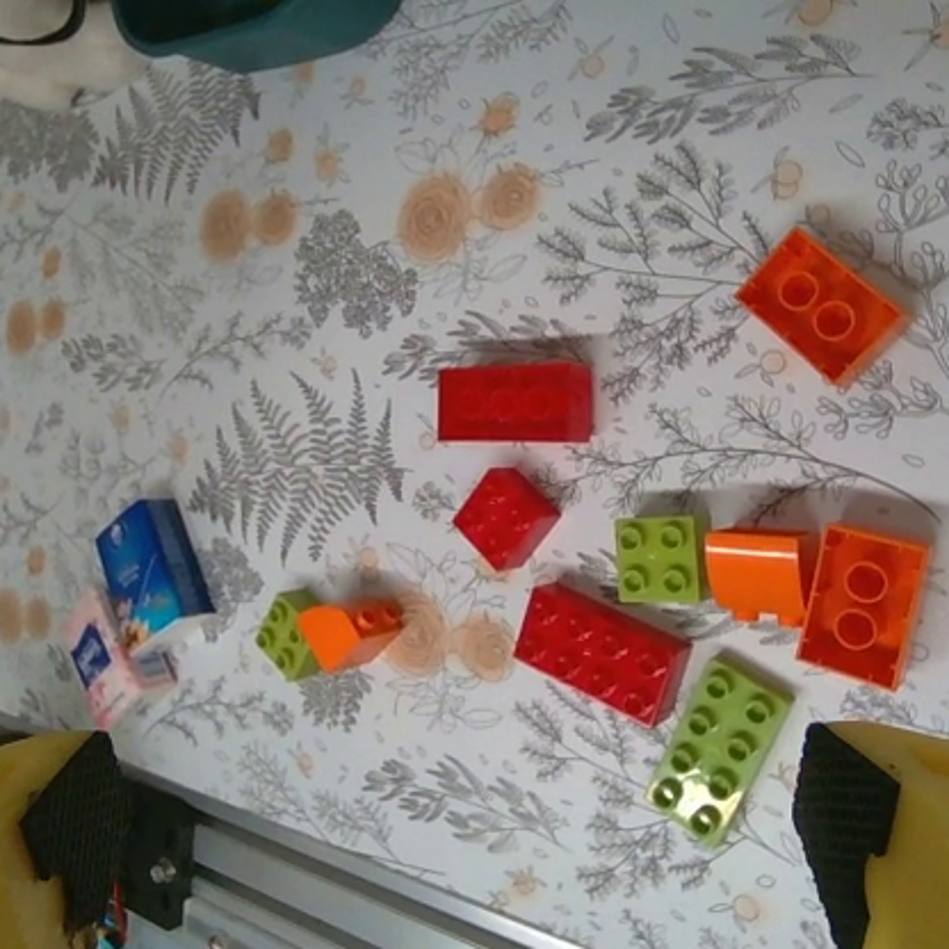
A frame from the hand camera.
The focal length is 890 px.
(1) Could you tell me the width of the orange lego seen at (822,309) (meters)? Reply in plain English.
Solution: Close to 0.030 meters.
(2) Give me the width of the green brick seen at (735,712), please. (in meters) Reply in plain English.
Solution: Around 0.032 meters, I'd say.
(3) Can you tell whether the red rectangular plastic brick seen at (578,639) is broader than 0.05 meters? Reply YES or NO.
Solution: NO
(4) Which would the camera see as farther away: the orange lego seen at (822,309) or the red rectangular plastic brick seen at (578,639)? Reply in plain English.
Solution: the red rectangular plastic brick
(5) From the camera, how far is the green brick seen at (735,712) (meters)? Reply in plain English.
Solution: Its depth is about 0.322 meters.
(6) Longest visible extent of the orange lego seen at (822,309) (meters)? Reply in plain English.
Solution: 0.049 meters end to end.
